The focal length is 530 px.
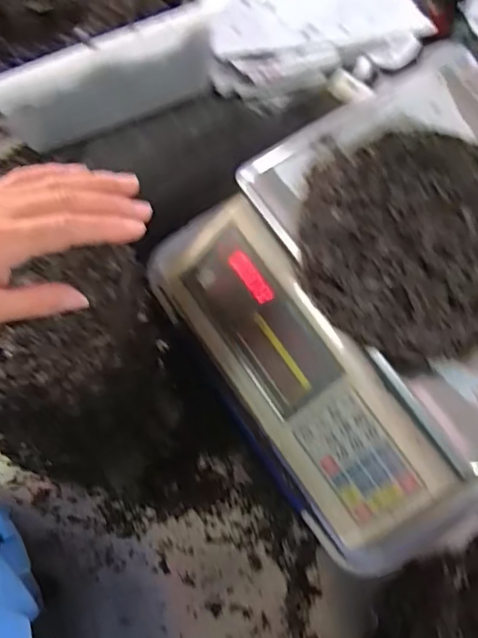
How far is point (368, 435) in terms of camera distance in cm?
45.0

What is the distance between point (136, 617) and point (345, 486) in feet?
1.06

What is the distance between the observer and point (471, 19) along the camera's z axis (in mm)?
1513

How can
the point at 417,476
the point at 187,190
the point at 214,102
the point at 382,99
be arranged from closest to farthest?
the point at 417,476
the point at 382,99
the point at 214,102
the point at 187,190

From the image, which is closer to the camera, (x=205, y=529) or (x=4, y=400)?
(x=4, y=400)

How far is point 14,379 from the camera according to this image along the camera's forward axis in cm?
38.5

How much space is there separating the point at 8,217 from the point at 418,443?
0.34 m

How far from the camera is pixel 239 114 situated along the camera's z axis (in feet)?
2.38

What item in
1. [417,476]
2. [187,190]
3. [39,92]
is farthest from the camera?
[187,190]

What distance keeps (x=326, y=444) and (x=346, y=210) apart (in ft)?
0.66

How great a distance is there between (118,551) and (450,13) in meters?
1.62

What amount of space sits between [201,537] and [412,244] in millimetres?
420

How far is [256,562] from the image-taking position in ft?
2.00

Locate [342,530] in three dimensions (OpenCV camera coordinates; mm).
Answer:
(96, 197, 460)

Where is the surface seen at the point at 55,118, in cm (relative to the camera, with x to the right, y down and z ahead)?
(-19.6, -20.5, 62.1)

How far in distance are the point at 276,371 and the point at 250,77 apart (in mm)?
383

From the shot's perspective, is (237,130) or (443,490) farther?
(237,130)

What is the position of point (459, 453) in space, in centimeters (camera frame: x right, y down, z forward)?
(17.7, 11.0, 40.9)

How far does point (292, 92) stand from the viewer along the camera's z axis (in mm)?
721

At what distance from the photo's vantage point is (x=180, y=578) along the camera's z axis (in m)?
0.60

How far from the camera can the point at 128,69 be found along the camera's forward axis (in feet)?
2.01

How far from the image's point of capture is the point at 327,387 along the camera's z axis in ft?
1.54

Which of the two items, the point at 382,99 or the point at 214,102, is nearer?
the point at 382,99
